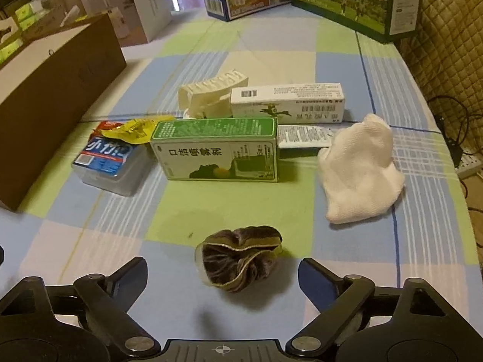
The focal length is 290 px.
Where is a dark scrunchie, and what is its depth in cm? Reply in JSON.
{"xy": [240, 263], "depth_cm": 18.0}
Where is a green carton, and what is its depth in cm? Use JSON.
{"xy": [216, 149], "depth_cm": 24.7}
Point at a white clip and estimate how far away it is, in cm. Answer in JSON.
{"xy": [208, 89], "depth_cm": 30.1}
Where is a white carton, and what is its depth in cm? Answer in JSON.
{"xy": [288, 98], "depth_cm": 28.4}
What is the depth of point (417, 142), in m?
0.27
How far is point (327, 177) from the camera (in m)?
0.22
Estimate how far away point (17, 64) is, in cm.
44.5
